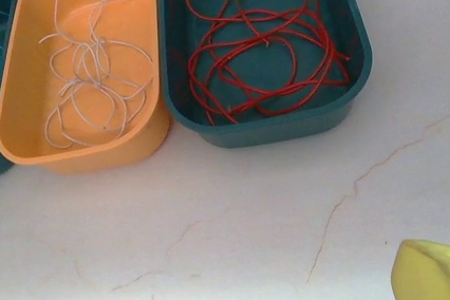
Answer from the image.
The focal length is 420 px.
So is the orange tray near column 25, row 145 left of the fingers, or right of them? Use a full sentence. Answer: The orange tray near column 25, row 145 is positioned to the gripper's left.
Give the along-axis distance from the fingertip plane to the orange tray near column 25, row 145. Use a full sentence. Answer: The axial distance from the jaws to the orange tray near column 25, row 145 is 278 mm.
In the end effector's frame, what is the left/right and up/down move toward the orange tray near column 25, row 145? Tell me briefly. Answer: Go 157 mm to the left and 138 mm down.
